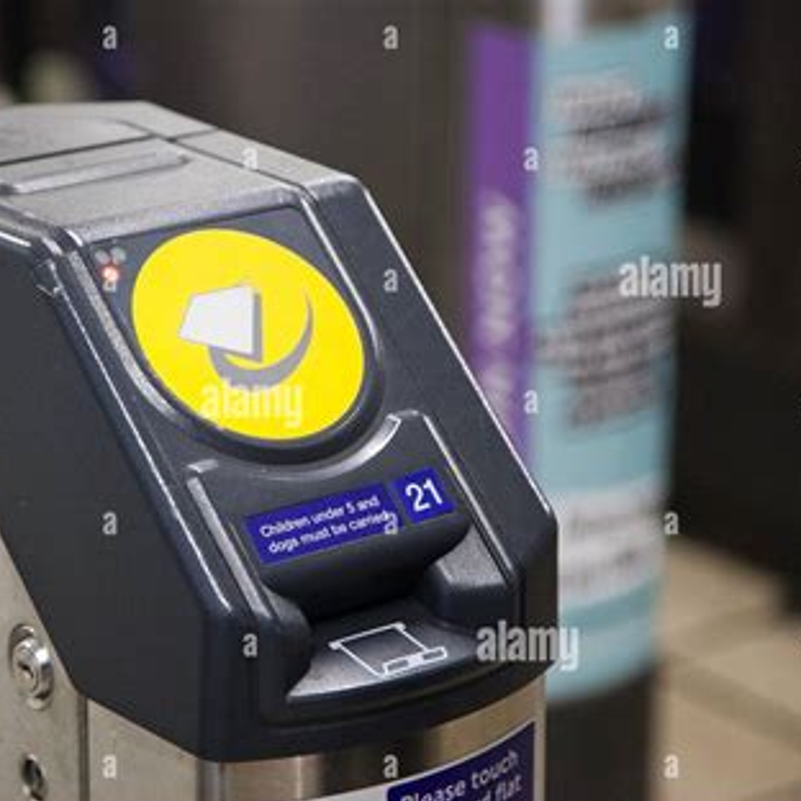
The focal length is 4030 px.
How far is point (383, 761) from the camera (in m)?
1.901
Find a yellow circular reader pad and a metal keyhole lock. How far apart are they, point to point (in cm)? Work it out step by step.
Yellow circular reader pad: at (247, 335), depth ~ 191.9 cm
Metal keyhole lock: at (32, 666), depth ~ 197.0 cm
Gap in the image plane ~ 19.2 cm
Depth gap = 197.0 - 191.9 = 5.1 cm
Total distance = sqrt(gap in the image plane**2 + depth gap**2) = sqrt(19.2**2 + 5.1**2) = 19.9 cm
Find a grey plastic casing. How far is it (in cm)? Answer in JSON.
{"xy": [173, 468], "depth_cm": 186.7}
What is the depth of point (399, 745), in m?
1.902
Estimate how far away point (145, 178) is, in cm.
199.2
